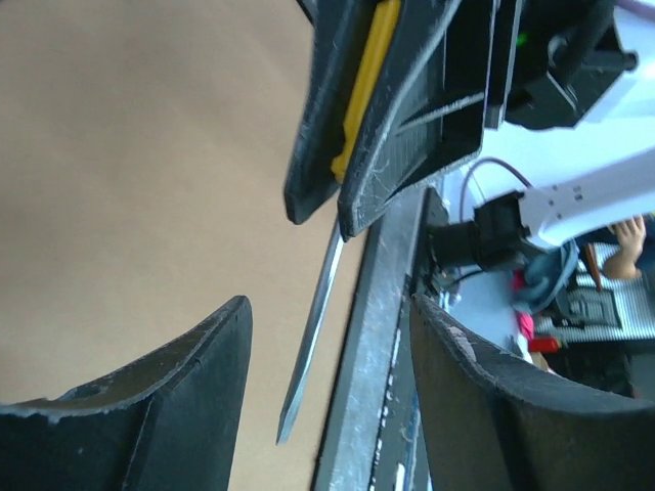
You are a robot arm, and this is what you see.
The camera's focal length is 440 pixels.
[INFO] depth margin the surface at (563, 342) over the surface at (41, 104) (cm): 382.3
[INFO] line length the surface at (343, 369) to the surface at (460, 165) (cm): 23.6
[INFO] distance camera to the surface at (204, 109) (cm): 29.1
[INFO] the surface at (563, 342) → the surface at (204, 109) length (cm): 448.1
[INFO] the surface at (460, 165) camera depth (cm): 17.5
[INFO] viewer distance to the surface at (316, 409) (cm): 33.2
[INFO] depth to the surface at (343, 369) (cm): 36.4
